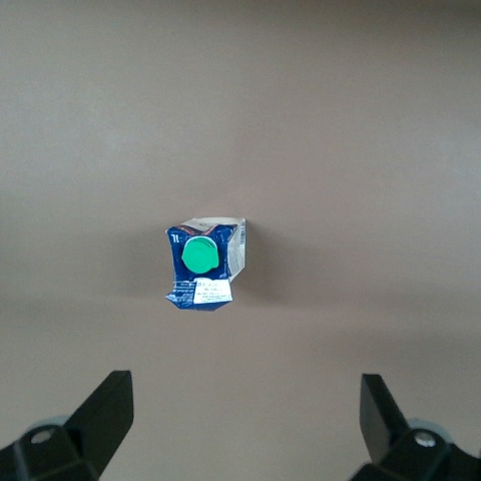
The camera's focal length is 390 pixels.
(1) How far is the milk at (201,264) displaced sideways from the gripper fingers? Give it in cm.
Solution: Left 5.4cm.
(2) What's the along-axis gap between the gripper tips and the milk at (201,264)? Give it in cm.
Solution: 18.9cm.
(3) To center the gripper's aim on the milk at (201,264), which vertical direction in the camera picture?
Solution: Up.
